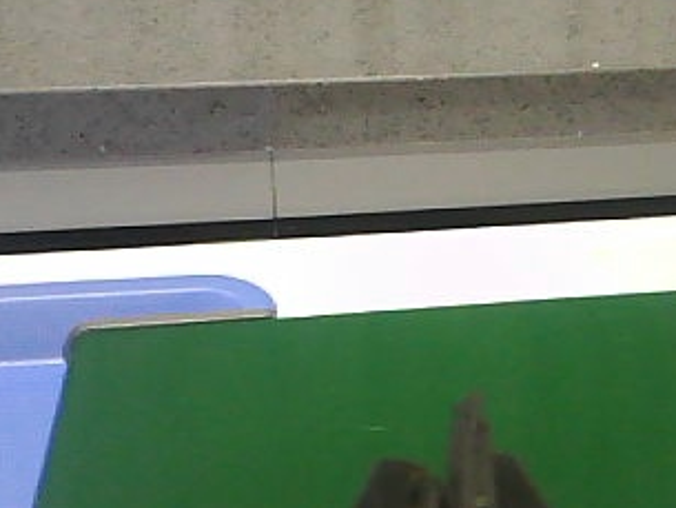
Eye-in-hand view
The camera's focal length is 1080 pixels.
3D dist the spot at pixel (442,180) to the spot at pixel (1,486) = 28 centimeters.
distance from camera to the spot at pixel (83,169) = 59 centimeters.
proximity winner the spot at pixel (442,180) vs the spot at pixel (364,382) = The spot at pixel (364,382).
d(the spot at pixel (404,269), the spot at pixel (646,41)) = 19 centimeters.
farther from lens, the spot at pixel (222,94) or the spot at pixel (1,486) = The spot at pixel (222,94).
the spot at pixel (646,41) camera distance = 60 centimeters.
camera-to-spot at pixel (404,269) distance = 58 centimeters.
